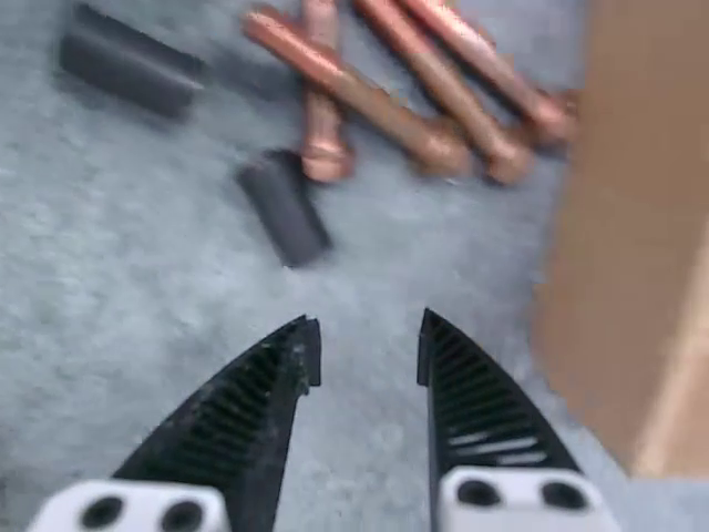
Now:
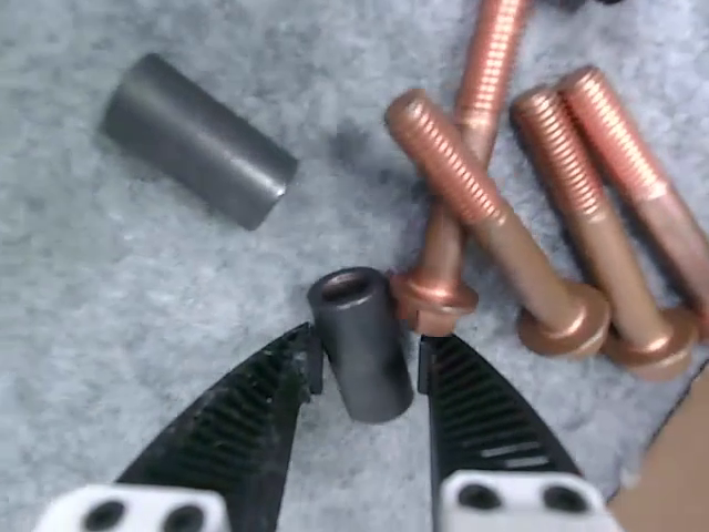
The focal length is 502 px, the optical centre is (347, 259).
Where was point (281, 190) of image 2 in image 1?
[195, 84]
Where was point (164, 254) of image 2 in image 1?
[124, 167]
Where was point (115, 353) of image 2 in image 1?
[106, 259]
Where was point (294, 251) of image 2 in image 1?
[224, 146]
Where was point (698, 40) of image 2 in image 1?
out of view
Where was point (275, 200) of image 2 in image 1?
[191, 92]
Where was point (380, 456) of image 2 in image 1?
[341, 310]
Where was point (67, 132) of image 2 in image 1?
[29, 83]
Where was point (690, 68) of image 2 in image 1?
out of view
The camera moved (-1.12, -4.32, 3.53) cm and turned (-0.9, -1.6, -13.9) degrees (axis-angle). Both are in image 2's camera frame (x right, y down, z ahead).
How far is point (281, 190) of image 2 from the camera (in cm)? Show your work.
In image 1: (195, 84)
Lens distortion: small
With the camera's turn undone = (195, 84) rotated by (0.9, 1.6, 13.9) degrees = (256, 47)
Shift in y = 47 - 190 = -143 px
Pixels from centre = 47 - 259 = -212 px
Depth = (focal length × move down - pixels from centre × move ahead) / shift = (502 × (-4.32) - (-212) × 3.53) / (-143) = (-2168.64 - (-748.36)) / (-143) = -1420.28 / (-143) = 9.9 cm
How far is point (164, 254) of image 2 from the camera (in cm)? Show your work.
In image 1: (124, 167)
Lens distortion: small
With the camera's turn undone = (124, 167) rotated by (0.9, 1.6, 13.9) degrees = (169, 111)
Shift in y = 111 - 254 = -143 px
Pixels from centre = 111 - 259 = -148 px
Depth = (focal length × move down - pixels from centre × move ahead) / shift = (502 × (-4.32) - (-148) × 3.53) / (-143) = (-2168.64 - (-522.44)) / (-143) = -1646.2 / (-143) = 11.5 cm
